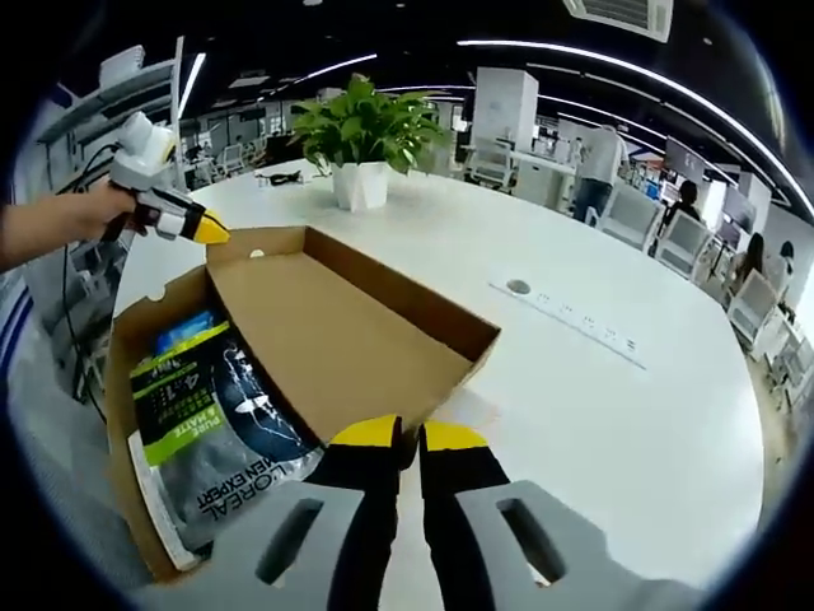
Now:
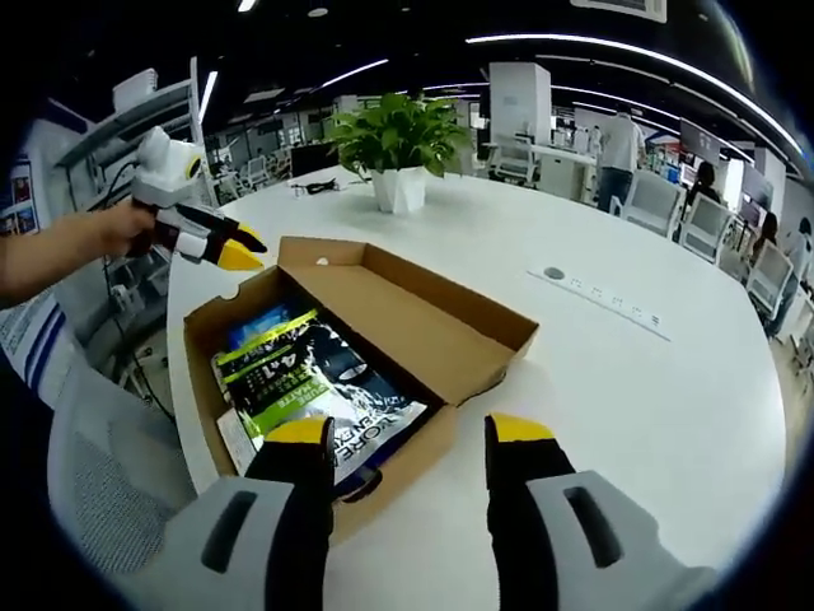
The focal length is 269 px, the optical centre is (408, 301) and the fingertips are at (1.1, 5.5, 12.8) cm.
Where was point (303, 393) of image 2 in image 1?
[198, 424]
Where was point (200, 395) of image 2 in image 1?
[114, 408]
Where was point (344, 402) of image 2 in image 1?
[236, 440]
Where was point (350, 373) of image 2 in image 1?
[248, 405]
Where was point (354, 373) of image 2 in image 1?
[252, 406]
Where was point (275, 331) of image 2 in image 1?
[187, 343]
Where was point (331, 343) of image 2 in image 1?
[236, 364]
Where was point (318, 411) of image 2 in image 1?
[211, 447]
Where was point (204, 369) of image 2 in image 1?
[124, 378]
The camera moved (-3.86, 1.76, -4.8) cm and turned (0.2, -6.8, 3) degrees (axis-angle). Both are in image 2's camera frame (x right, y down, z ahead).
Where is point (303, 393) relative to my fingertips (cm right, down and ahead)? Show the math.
Same point in image 1: (198, 424)
Lens distortion: too large to triangulate
Estimated depth ≈ 18.6 cm
Right of the camera ≈ -8.0 cm
Down from the camera ≈ 7.1 cm
From the fingertips = (right, down, depth) − fingertips = (-8.0, 7.1, 18.6) − (1.1, 5.5, 12.8) = (-9.1, 1.6, 5.8) cm
Between the fingers? no
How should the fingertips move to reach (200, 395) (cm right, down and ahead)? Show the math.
Same point in image 1: (114, 408)
Lens distortion: too large to triangulate
Estimated depth ≈ 17.5 cm
Right of the camera ≈ -18.5 cm
Down from the camera ≈ 8.4 cm
From the fingertips = (right, down, depth) − fingertips = (-18.5, 8.4, 17.5) − (1.1, 5.5, 12.8) = (-19.6, 2.9, 4.7) cm
Between the fingers? no
